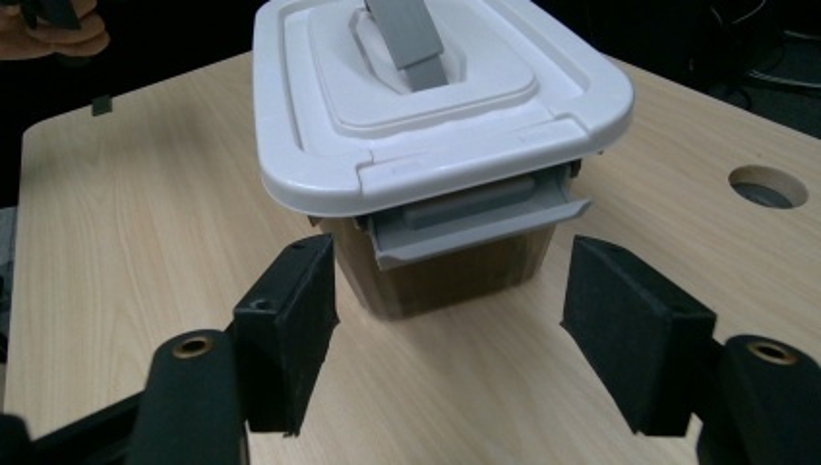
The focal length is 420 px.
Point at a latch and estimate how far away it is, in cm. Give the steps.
Position in the image: (479, 221)
Edge pixels: (372, 244), (568, 191)
Size in the image = √((568 - 372)² + (244 - 191)²) = 203 px
Real size ≈ 8.9 cm
Depth = focal length · real size / size in the image = 420 · 8.9 / 203 = 18.4 cm
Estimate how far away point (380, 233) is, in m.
0.174
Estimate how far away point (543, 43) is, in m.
0.222
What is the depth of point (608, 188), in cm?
33.0
